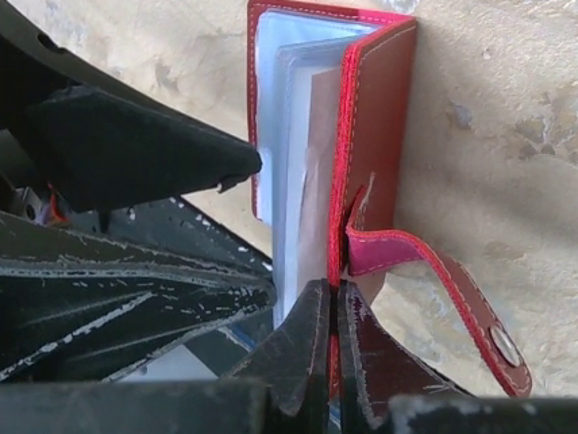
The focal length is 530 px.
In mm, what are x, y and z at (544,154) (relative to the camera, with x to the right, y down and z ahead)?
(80, -19, 159)

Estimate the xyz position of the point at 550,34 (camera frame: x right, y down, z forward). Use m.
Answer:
(0.075, -0.053, 0.147)

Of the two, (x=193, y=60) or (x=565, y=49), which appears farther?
(x=193, y=60)

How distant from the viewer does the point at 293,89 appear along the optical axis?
129mm

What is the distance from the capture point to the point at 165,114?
0.19 m

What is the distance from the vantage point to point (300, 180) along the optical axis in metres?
0.14

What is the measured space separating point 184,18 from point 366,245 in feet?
0.62

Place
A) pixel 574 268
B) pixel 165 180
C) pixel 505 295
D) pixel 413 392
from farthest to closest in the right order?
pixel 165 180, pixel 505 295, pixel 574 268, pixel 413 392

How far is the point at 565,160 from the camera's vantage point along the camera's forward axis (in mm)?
155

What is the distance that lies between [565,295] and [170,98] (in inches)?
8.99

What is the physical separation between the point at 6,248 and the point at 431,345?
0.530 ft

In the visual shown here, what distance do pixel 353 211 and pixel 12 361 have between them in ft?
0.32

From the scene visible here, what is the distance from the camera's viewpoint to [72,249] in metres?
0.13

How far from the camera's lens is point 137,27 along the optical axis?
0.31 m

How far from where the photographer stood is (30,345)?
0.15 meters

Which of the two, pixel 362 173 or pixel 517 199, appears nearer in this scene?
pixel 362 173

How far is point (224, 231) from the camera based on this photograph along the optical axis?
0.31 metres

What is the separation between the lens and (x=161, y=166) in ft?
0.66

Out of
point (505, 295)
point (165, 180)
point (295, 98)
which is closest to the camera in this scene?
point (295, 98)

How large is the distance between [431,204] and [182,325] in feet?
0.33

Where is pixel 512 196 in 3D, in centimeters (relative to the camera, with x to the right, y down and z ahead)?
(7.5, -0.7, 17.1)

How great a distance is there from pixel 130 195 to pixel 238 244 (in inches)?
3.86

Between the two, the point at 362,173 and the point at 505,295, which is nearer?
the point at 362,173
